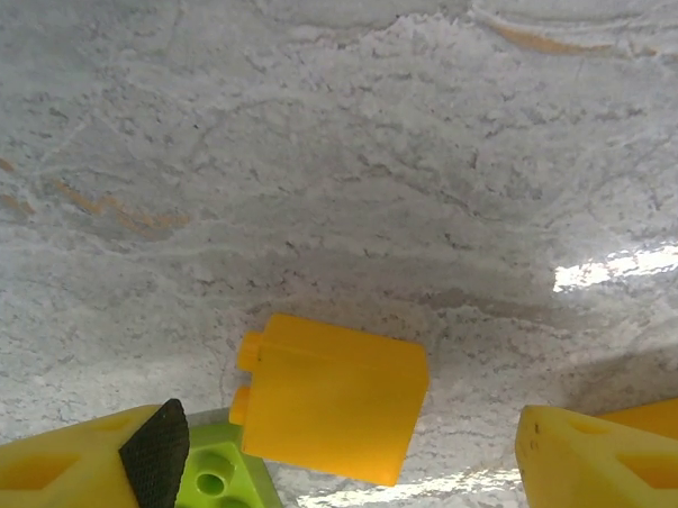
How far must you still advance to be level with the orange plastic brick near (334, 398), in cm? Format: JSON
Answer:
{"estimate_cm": 0.7}
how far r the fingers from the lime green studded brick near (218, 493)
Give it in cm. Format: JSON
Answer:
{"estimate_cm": 5.0}
